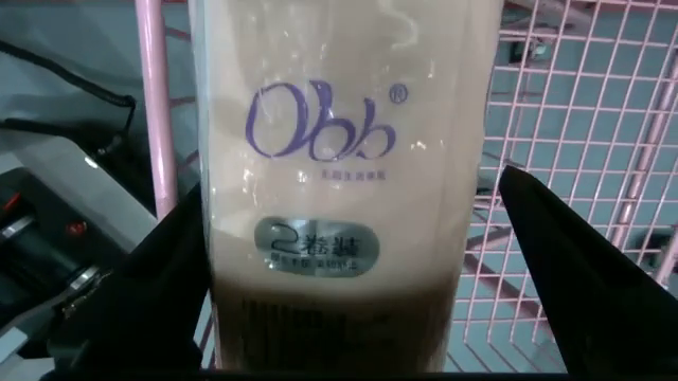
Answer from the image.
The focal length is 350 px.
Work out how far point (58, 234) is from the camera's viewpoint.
637 mm
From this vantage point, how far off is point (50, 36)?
721 mm
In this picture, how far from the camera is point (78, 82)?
714 mm
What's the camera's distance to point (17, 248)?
657 mm
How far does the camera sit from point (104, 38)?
722 mm
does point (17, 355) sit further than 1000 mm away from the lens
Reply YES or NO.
NO
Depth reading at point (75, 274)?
669 mm
